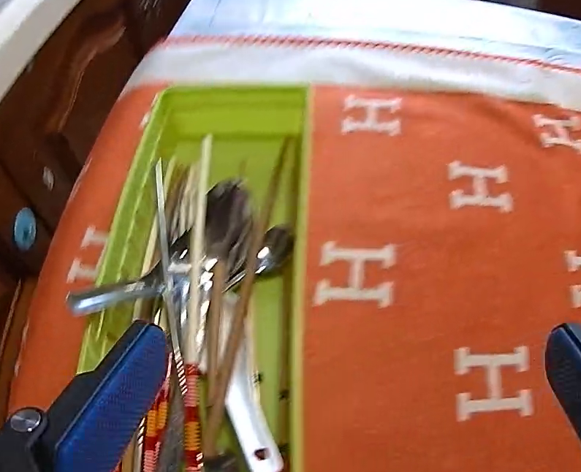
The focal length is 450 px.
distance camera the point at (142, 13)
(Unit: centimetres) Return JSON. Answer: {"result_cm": 60.9}
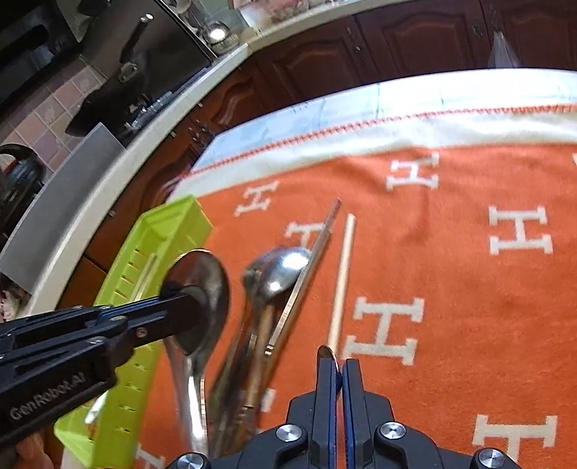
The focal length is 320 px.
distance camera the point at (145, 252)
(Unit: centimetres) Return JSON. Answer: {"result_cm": 39.6}
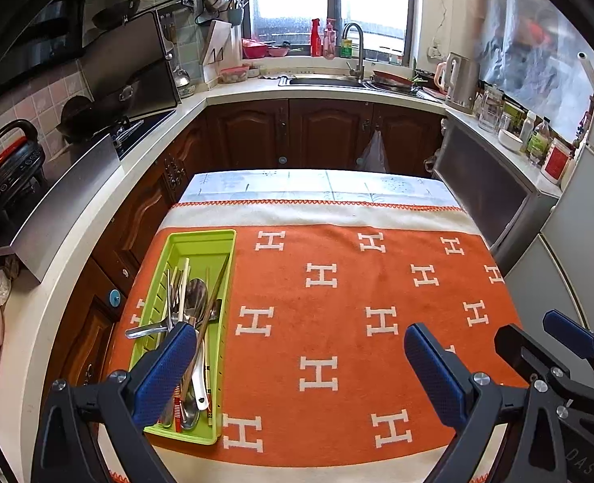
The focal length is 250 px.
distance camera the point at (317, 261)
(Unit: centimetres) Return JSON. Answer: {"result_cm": 38.9}
